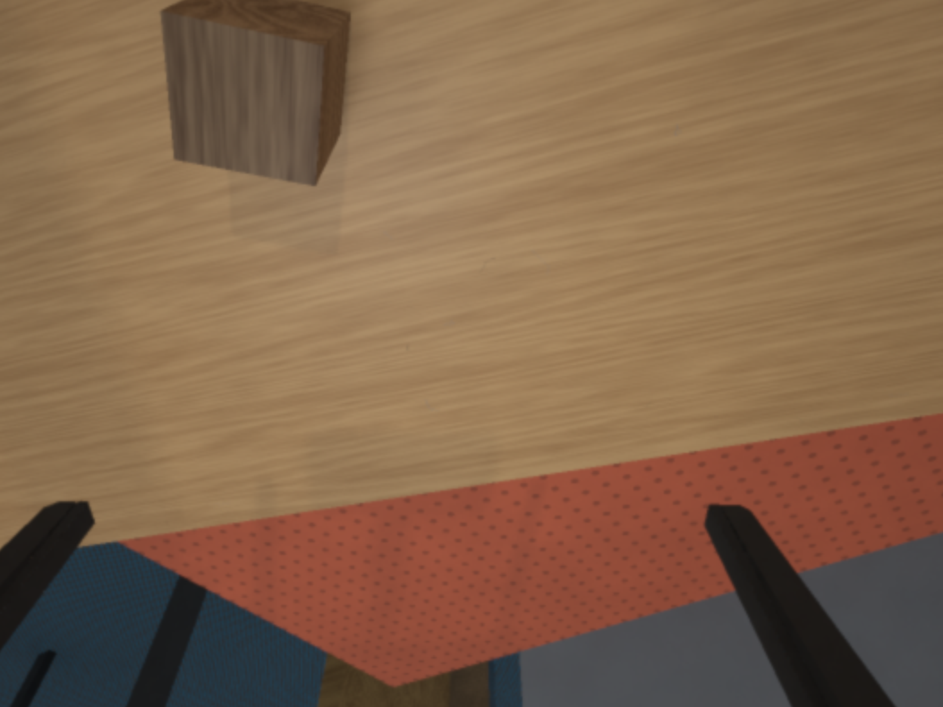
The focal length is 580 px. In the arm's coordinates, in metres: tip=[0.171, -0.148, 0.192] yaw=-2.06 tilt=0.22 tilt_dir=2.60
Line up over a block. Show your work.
Block: at (254, 81)
Where the gripper would land: (432, 222)
Error right in the image ≈ -0.034 m
Error up in the image ≈ 0.051 m
Image right, in the arm's axes = (cos(yaw), sin(yaw)) = (cos(-2.06), sin(-2.06)) = (-0.470, -0.883)
Image up, in the arm's axes = (-sin(yaw), cos(yaw)) = (0.883, -0.470)
Move = error right * image right + error up * image up = -0.034 * (-0.470, -0.883) + 0.051 * (0.883, -0.470) = (0.061, 0.006) m
New position = tip + move = (0.171, -0.148) + (0.061, 0.006) = (0.232, -0.142) m
Length of the move = sqrt(0.061^2 + 0.006^2) = 0.061 m
Already lined up (within 0.02 m)? 0.061 >= 0.02, so no
